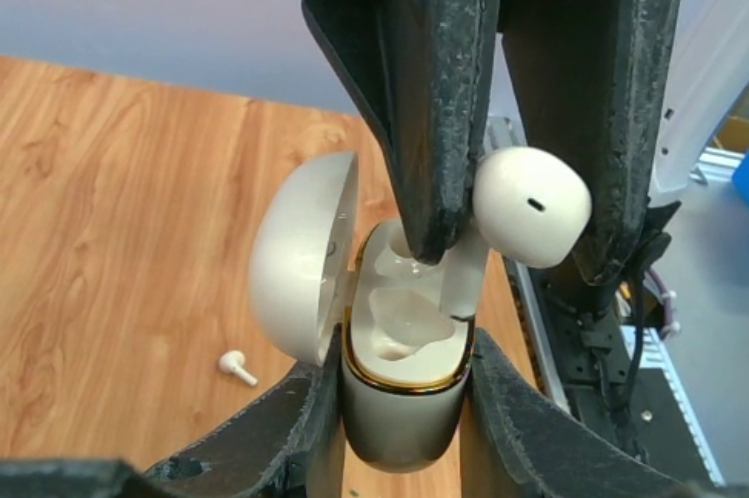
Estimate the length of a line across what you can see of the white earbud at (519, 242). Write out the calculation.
Physical size: about 1.3 cm
Edges: (471, 224), (563, 258)
Size in the image = sqrt((563 - 471)^2 + (258 - 224)^2) = 98 px
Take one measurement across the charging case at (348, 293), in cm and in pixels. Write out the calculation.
Physical size: about 5.0 cm
Edges: (276, 197), (453, 433)
Size in the image = sqrt((453 - 276)^2 + (433 - 197)^2) = 295 px
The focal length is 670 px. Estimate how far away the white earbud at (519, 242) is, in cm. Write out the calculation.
Depth = focal length * physical size / size in the image = 670 * 1.3 / 98 = 8.9 cm
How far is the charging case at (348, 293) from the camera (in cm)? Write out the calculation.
Depth = focal length * physical size / size in the image = 670 * 5.0 / 295 = 11.4 cm
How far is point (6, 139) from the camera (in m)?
0.594
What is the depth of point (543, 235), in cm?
8.7
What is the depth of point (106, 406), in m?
0.437
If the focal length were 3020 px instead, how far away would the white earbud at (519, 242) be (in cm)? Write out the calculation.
Depth = focal length * physical size / size in the image = 3020 * 1.3 / 98 = 40.1 cm
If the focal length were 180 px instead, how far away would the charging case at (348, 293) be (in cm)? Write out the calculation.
Depth = focal length * physical size / size in the image = 180 * 5.0 / 295 = 3.1 cm
